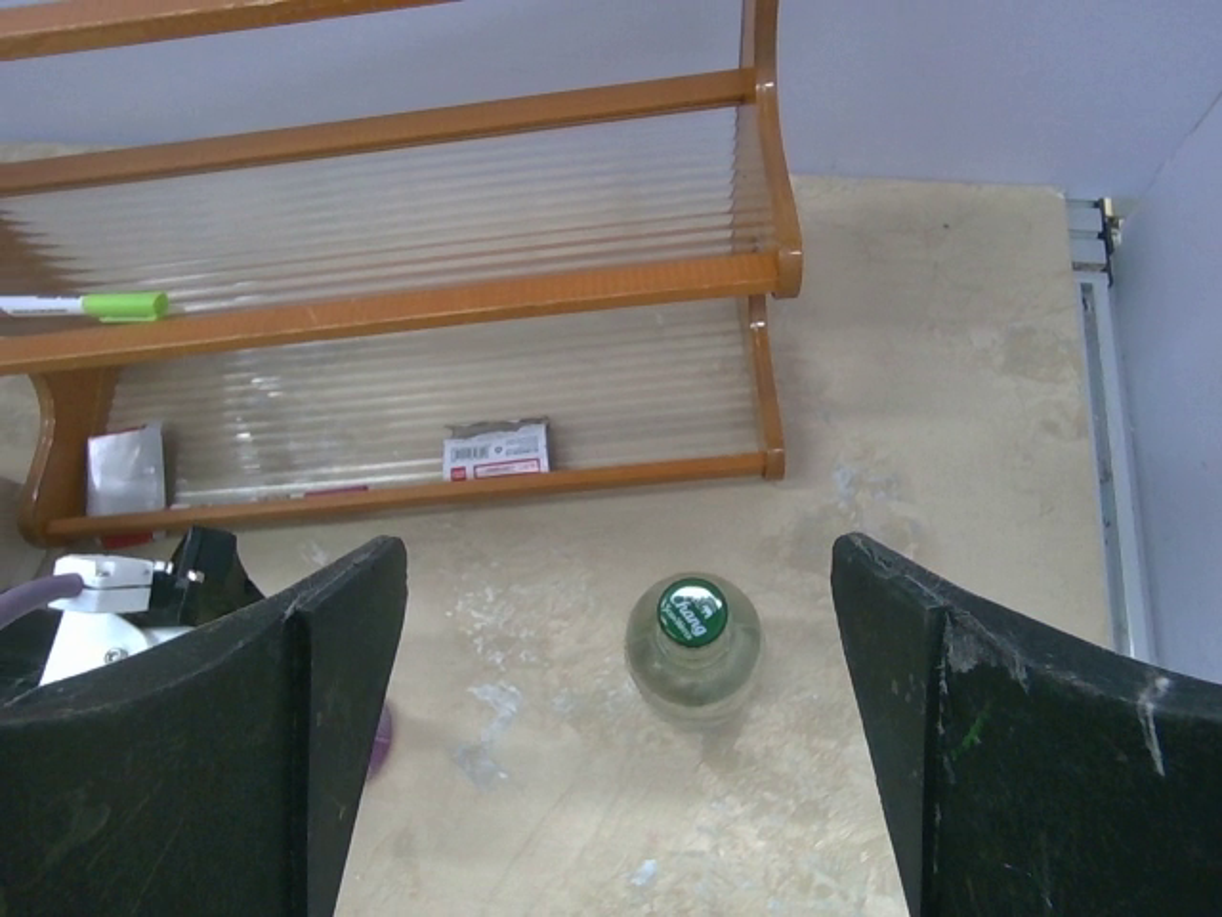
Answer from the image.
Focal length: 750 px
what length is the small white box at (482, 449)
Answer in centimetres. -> 6.9
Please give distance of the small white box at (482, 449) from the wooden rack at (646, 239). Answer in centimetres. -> 21.0
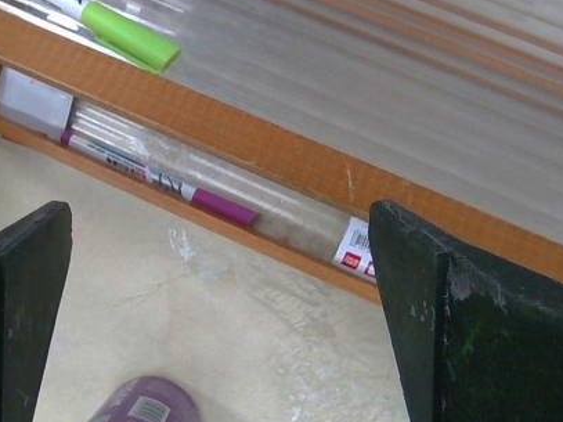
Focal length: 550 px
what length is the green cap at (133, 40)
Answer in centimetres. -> 4.2
